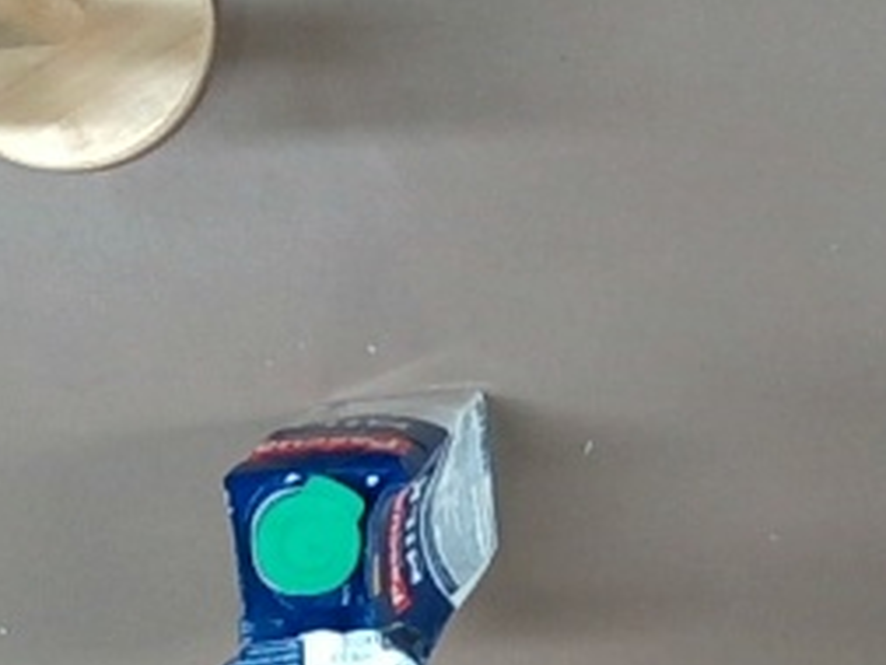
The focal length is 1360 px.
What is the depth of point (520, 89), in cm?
58.3
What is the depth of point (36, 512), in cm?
59.9
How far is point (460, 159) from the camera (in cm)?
58.6
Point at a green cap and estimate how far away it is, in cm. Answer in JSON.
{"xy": [313, 523], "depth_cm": 40.3}
